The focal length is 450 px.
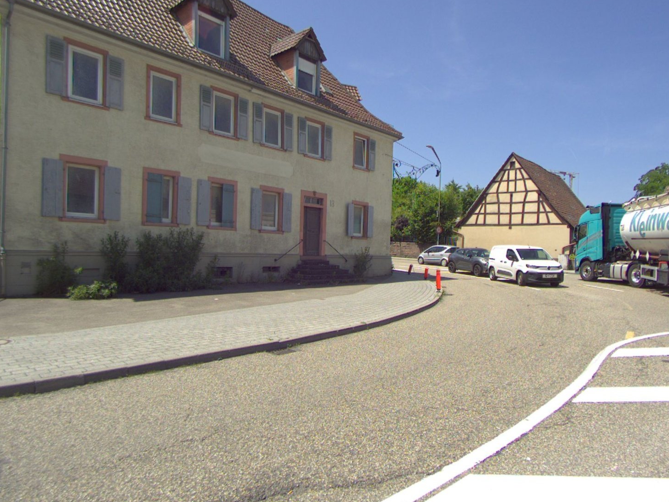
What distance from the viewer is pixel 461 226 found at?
4004cm

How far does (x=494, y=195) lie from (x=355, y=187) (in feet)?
66.8

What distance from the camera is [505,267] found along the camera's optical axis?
890 inches

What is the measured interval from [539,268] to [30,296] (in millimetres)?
19429

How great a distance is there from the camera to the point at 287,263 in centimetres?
1839

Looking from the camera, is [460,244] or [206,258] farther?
[460,244]

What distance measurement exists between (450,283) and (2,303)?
15973mm

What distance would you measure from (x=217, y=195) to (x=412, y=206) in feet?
95.4

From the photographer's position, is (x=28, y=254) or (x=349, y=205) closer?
(x=28, y=254)

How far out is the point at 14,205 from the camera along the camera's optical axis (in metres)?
11.2

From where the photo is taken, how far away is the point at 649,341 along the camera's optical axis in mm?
8352

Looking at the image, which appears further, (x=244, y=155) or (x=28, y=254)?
(x=244, y=155)

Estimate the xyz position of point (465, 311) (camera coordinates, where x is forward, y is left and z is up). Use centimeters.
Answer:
(1159, -327, -147)

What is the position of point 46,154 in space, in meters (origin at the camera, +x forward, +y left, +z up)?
(11.70, 7.70, 2.49)

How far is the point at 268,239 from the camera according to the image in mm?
17751

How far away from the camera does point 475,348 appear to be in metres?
7.39

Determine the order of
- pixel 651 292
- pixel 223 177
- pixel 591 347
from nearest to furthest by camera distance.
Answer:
pixel 591 347 → pixel 223 177 → pixel 651 292

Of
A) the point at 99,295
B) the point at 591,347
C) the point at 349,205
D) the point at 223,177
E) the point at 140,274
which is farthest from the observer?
the point at 349,205

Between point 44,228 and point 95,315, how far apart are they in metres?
4.59

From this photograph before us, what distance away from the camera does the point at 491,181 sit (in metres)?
38.3

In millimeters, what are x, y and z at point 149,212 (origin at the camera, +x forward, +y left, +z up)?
(13896, 5812, 1158)

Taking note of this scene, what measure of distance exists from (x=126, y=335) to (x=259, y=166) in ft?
36.9

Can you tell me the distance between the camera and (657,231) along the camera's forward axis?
17857mm
